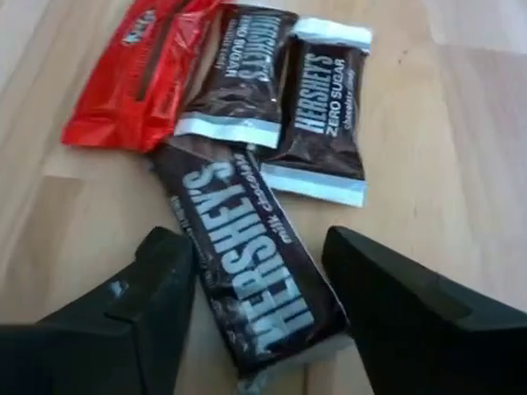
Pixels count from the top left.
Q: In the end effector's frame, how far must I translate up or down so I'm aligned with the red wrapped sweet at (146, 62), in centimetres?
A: Up 4.9 centimetres.
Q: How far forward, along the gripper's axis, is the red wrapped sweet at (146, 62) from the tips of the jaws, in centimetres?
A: 3.4 centimetres.
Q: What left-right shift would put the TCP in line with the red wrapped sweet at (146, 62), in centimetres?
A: Left 4.0 centimetres.
